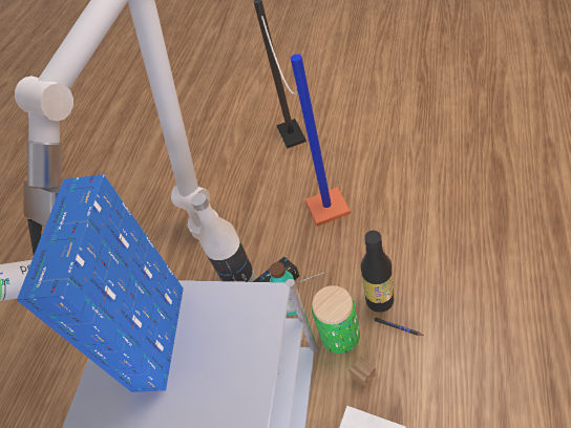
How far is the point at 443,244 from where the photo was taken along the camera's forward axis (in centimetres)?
114.6

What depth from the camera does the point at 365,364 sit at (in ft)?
3.194

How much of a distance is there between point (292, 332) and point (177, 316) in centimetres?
21.5

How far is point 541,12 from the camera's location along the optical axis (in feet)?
5.238

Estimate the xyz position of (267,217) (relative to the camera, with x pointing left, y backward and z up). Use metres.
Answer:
(0.046, -1.298, -0.009)

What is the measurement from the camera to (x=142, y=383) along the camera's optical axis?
0.750 metres

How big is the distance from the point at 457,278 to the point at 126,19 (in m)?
1.687

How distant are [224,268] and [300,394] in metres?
0.299

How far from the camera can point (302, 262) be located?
119.2cm

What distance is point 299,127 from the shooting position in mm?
1464

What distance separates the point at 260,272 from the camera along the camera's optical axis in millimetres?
1198

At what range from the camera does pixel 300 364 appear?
1029 millimetres

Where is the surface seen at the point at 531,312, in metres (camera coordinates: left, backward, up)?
(-0.490, -1.010, -0.195)

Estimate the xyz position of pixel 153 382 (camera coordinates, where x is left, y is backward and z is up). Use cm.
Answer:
(19.2, -74.5, -24.5)

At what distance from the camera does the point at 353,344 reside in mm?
1017

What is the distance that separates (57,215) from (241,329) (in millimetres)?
331

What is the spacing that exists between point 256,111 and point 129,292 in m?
0.975
